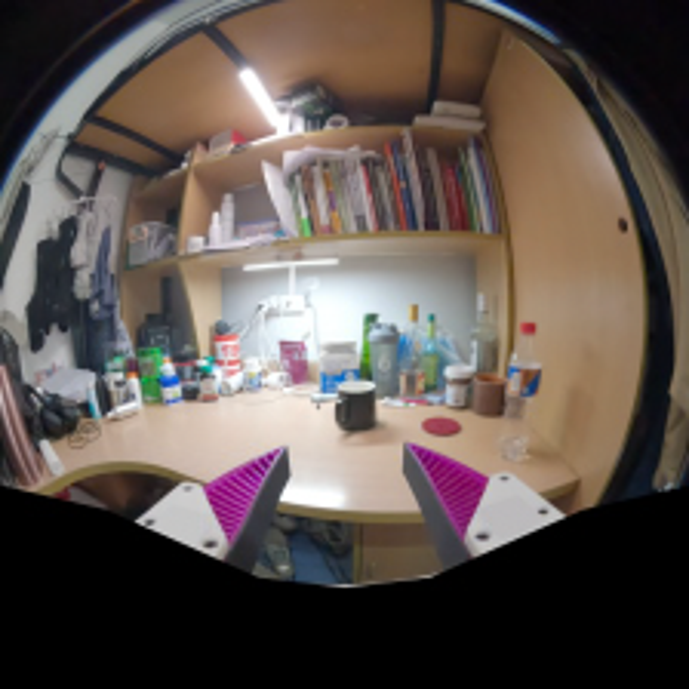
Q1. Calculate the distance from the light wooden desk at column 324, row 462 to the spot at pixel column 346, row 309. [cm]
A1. 73.3 cm

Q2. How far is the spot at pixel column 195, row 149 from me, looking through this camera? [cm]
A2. 67.2 cm

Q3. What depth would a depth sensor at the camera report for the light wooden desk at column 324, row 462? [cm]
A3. 45.9 cm

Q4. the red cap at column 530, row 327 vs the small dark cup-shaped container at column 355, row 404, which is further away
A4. the small dark cup-shaped container

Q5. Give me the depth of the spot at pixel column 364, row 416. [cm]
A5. 59.8 cm

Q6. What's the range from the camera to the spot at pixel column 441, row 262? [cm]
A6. 102.1 cm

